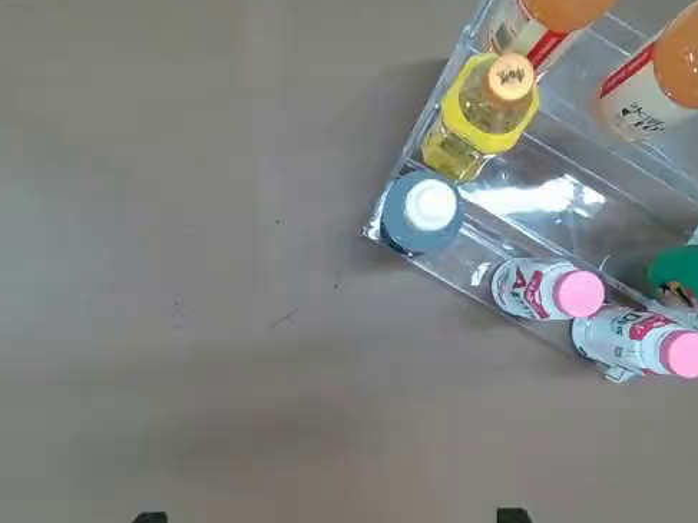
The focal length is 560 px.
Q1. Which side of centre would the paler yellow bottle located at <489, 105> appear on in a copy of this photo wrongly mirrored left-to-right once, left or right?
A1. left

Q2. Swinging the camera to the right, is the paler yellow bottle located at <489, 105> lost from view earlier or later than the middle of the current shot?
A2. later

